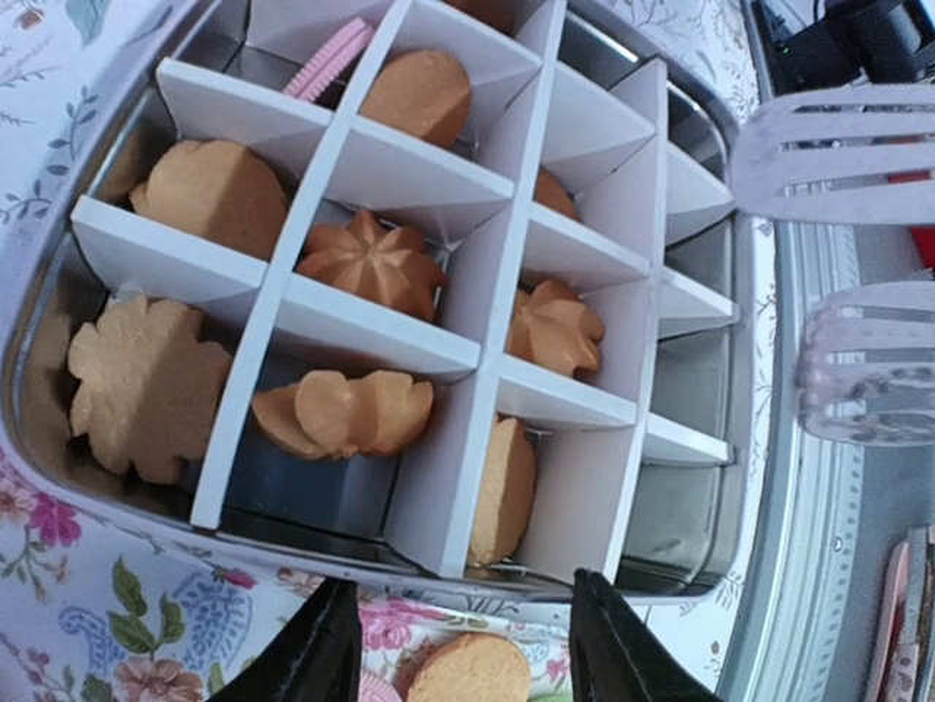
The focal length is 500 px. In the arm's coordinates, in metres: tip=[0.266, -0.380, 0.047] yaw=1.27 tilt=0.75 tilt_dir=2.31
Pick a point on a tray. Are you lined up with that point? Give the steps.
Tray: pixel (361, 519)
Spot straight below the gripper: (464, 596)
Offset right in the picture: about -0.011 m
Offset up in the picture: about 0.010 m
Picture right, in the arm's axes = (cos(yaw), sin(yaw)) = (cos(1.27), sin(1.27)) = (0.296, 0.955)
Picture up, in the arm's axes = (-sin(yaw), cos(yaw)) = (-0.955, 0.296)
Move = offset right * picture right + offset up * picture up = -0.011 * (0.296, 0.955) + 0.010 * (-0.955, 0.296) = (-0.013, -0.008) m
New position = tip + move = (0.266, -0.380) + (-0.013, -0.008) = (0.253, -0.388) m
Length of the move = sqrt((-0.013)^2 + (-0.008)^2) = 0.015 m
Lined up (within 0.02 m)? 0.015 < 0.02, so yes
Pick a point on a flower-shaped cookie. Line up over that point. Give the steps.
Flower-shaped cookie: pixel (384, 266)
Spot straight below the gripper: (464, 596)
Offset right in the picture: about -0.012 m
Offset up in the picture: about 0.075 m
Picture right, in the arm's axes = (cos(yaw), sin(yaw)) = (cos(1.27), sin(1.27)) = (0.296, 0.955)
Picture up, in the arm's axes = (-sin(yaw), cos(yaw)) = (-0.955, 0.296)
Move = offset right * picture right + offset up * picture up = -0.012 * (0.296, 0.955) + 0.075 * (-0.955, 0.296) = (-0.075, 0.011) m
New position = tip + move = (0.266, -0.380) + (-0.075, 0.011) = (0.191, -0.369) m
Length of the move = sqrt((-0.075)^2 + 0.011^2) = 0.076 m
Lined up already (within 0.02 m)? 0.076 >= 0.02, so no
